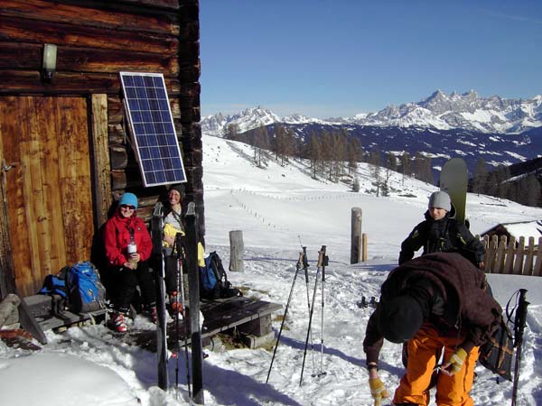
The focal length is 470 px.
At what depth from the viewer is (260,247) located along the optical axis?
16.3 m

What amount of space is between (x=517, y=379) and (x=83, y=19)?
21.0 feet

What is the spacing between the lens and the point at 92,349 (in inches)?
195

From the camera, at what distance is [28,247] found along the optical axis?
5.82 meters

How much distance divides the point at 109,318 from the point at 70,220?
1.40 m

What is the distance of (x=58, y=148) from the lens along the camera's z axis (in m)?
5.99

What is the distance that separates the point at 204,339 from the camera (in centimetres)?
564

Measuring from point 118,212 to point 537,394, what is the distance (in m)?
5.37

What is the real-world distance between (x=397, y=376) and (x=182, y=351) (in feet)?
8.31

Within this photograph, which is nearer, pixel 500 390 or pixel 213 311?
pixel 500 390

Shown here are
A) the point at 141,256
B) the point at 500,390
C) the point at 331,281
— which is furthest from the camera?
the point at 331,281

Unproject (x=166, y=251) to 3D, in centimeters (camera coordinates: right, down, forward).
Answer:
(-109, 50, 490)

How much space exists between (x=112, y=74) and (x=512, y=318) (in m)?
6.90

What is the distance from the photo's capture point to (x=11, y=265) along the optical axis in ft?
18.4

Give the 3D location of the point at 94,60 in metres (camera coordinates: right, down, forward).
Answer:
(-2.34, -1.88, 6.22)

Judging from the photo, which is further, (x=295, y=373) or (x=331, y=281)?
(x=331, y=281)

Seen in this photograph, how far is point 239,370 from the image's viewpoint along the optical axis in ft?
17.6

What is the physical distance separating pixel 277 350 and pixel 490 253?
6.27 meters

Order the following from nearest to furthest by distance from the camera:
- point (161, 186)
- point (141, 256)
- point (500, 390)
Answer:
point (500, 390) < point (141, 256) < point (161, 186)

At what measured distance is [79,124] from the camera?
243 inches

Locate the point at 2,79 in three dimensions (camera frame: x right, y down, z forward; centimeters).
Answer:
(-312, -143, 545)

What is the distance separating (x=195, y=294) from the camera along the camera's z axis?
4.04 meters

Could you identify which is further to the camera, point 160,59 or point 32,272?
point 160,59
